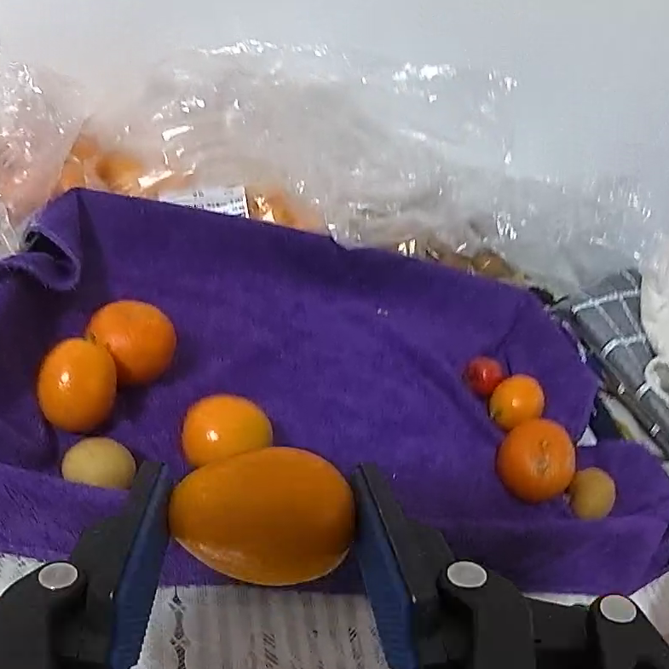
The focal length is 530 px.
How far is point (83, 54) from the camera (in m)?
0.334
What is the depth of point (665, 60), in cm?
35.4
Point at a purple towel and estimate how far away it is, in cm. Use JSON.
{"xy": [351, 348], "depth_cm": 29.2}
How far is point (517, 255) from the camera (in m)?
0.392
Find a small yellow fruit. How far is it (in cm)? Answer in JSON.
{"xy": [95, 460], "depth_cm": 16.9}
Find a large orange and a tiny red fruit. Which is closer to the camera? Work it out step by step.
Large orange: pixel (138, 337), depth: about 21.7 cm
Tiny red fruit: pixel (483, 371), depth: about 27.9 cm
Depths: 21.7 < 27.9
Closer: large orange
